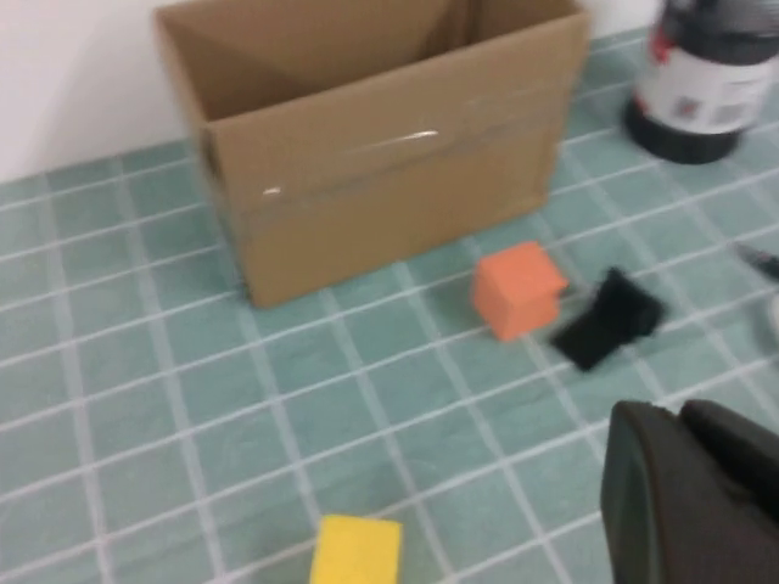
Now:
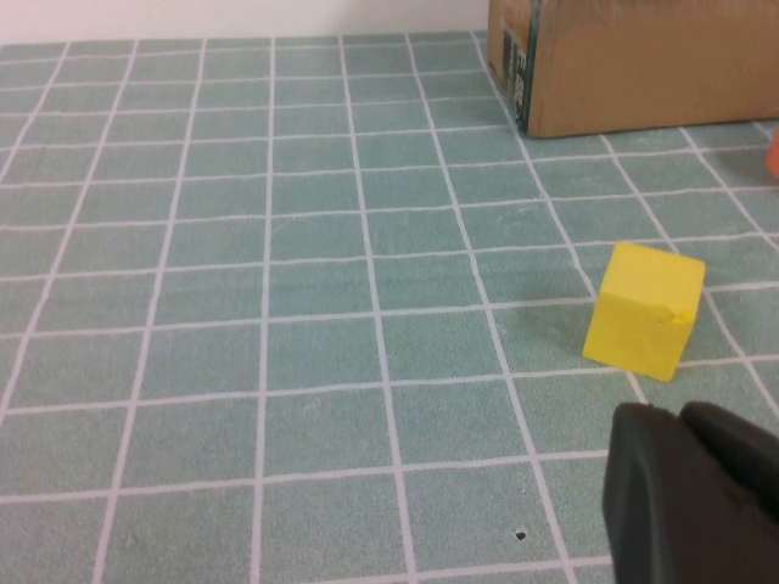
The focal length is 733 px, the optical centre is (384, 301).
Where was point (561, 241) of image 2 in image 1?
[289, 460]
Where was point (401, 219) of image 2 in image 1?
[130, 467]
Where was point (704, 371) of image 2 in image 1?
out of view
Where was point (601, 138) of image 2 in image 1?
[326, 292]
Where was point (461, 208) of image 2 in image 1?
[191, 435]
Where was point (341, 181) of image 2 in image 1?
[62, 423]
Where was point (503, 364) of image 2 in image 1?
out of view
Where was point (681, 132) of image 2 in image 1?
[396, 268]
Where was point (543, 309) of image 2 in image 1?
[275, 565]
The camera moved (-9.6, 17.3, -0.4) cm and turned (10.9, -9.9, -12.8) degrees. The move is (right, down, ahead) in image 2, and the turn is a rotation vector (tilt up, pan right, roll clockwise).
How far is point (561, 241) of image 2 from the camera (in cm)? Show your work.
In image 1: (289, 460)
Lens distortion: small
Corrected for the turn = (289, 460) rotated by (-10.9, 9.9, 12.8) degrees = (363, 598)
Parallax in y = 598 − 241 = 357 px
Pixels from centre = 598 − 301 = 297 px
Depth = (focal length × move down − pixels from centre × move ahead) / parallax = (733 × 17.3 − 297 × (-0.4)) / 357 = (12680.9 − (-118.8)) / 357 = 12799.7 / 357 = 35.9 cm
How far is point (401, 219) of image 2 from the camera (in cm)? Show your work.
In image 1: (130, 467)
Lens distortion: small
Corrected for the turn = (130, 467) rotated by (-10.9, 9.9, 12.8) degrees = (209, 560)
Parallax in y = 560 − 219 = 341 px
Pixels from centre = 560 − 301 = 259 px
Depth = (focal length × move down − pixels from centre × move ahead) / parallax = (733 × 17.3 − 259 × (-0.4)) / 341 = (12680.9 − (-103.6)) / 341 = 12784.5 / 341 = 37.5 cm
